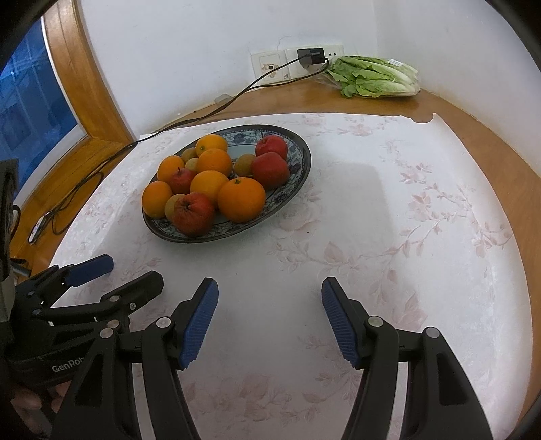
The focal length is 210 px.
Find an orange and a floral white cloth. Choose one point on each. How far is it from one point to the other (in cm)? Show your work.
Orange: at (241, 199), depth ≈ 14.2 cm
Floral white cloth: at (395, 211), depth ≈ 14.6 cm
Difference across the image ≈ 12.1 cm
Depth difference = 14.6 - 14.2 = 0.4 cm
Total distance = √(difference across the image² + depth difference²) = √(12.1² + 0.4²) = 12.1 cm
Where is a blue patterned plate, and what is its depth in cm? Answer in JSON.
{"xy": [241, 138], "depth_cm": 24.4}
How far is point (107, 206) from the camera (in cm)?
23.8
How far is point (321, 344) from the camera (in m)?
0.10
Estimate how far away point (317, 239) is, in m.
0.15
